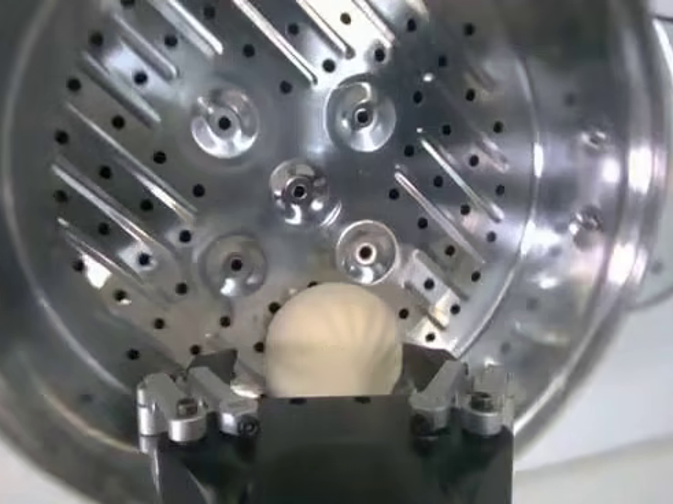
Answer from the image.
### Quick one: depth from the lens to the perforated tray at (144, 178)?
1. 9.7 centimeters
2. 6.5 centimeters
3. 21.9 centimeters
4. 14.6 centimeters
3

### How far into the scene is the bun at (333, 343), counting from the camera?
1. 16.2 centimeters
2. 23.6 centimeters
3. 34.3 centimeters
2

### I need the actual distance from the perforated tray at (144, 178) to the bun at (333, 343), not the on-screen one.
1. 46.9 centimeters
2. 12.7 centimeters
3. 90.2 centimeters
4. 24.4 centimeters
2

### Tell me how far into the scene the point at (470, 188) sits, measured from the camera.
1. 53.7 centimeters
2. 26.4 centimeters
2

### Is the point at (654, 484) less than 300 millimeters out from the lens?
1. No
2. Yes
1

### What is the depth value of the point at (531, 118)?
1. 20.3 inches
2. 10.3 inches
2

